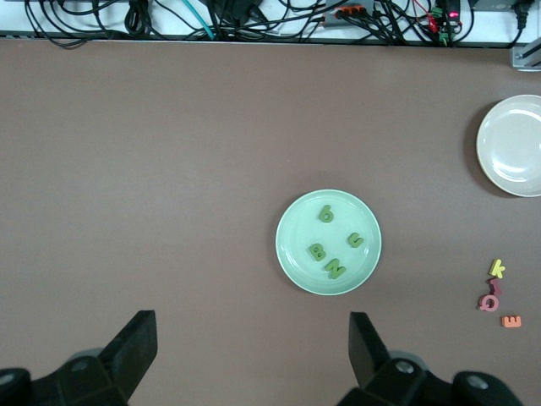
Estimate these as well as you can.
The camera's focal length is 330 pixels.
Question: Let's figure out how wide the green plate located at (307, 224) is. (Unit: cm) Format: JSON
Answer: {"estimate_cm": 19.9}

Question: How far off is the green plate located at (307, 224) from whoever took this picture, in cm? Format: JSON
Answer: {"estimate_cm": 64.1}

